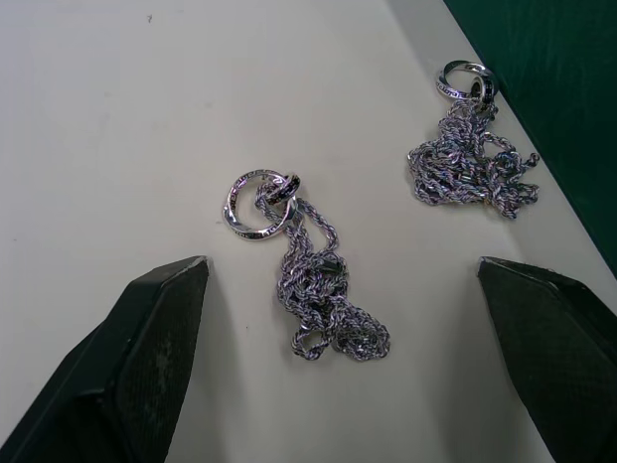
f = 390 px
1. How much distance separates the camera from the point at (370,274)? A rough figure will do.
108mm.
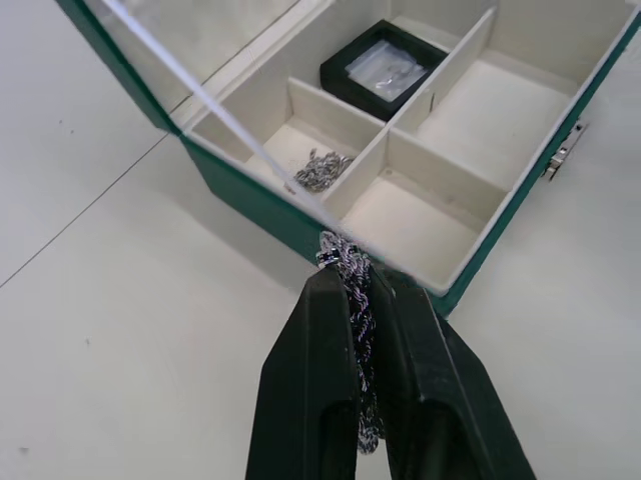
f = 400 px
2. How much distance separates the camera from the point at (440,353)? A rough figure will do.
65mm.
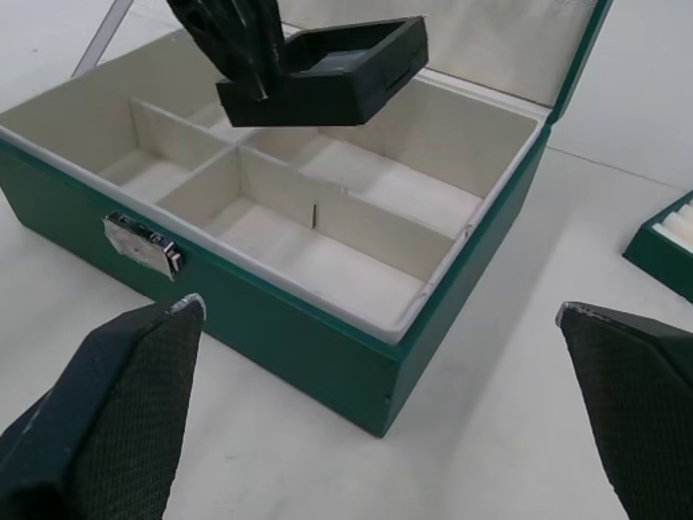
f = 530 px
3. How much distance separates the camera from the point at (241,495)? A rough figure will do.
186mm.
